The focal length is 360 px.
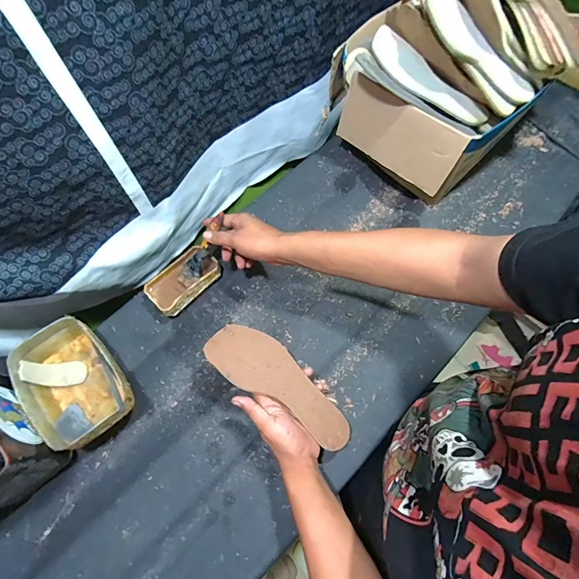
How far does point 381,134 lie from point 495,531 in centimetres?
60.6

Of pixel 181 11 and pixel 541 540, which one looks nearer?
pixel 541 540

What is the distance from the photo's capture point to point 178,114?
67.1cm

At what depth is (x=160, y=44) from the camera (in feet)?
1.83

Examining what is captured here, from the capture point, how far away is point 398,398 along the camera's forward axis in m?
0.58

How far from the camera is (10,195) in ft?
1.68

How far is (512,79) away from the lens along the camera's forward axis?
0.60 m

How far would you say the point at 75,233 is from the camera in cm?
66.2

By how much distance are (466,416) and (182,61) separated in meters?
0.68

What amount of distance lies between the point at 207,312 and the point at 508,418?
486 millimetres

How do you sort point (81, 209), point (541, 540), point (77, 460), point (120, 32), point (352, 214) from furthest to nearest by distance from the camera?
1. point (352, 214)
2. point (81, 209)
3. point (77, 460)
4. point (120, 32)
5. point (541, 540)

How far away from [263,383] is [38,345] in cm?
36.4

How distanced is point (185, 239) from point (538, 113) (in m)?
0.86

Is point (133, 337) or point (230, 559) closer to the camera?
point (230, 559)

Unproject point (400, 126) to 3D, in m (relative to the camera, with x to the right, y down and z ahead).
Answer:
(0.189, -0.276, 0.617)

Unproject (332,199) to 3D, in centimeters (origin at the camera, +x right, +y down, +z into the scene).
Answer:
(8.7, -18.2, 73.3)

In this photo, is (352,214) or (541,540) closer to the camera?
(541,540)

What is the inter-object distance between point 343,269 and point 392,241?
7.6 cm

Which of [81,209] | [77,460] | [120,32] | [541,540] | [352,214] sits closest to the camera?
[541,540]

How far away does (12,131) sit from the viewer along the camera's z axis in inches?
18.08

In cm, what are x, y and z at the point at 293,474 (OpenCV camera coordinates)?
(0.5, 23.9, 45.6)

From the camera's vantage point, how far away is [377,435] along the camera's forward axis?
0.56 m

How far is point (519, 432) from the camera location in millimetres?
244
